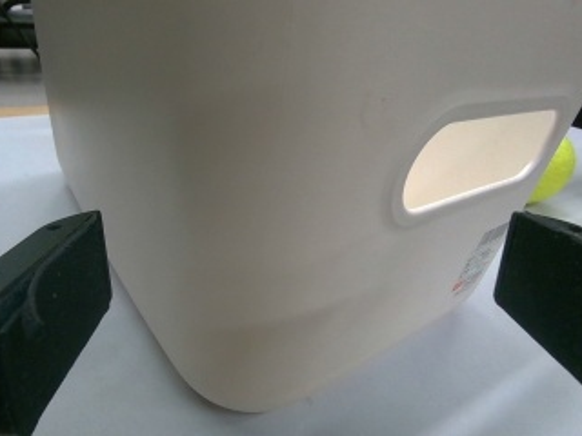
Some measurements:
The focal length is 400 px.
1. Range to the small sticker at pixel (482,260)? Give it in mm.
about 196mm
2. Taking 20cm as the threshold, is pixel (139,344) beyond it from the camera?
nope
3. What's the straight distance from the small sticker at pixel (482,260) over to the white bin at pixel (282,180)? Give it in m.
about 0.143m
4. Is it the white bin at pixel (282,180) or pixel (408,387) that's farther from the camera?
pixel (408,387)
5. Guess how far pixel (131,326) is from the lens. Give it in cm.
about 18.0cm
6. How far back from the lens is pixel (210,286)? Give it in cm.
about 10.9cm
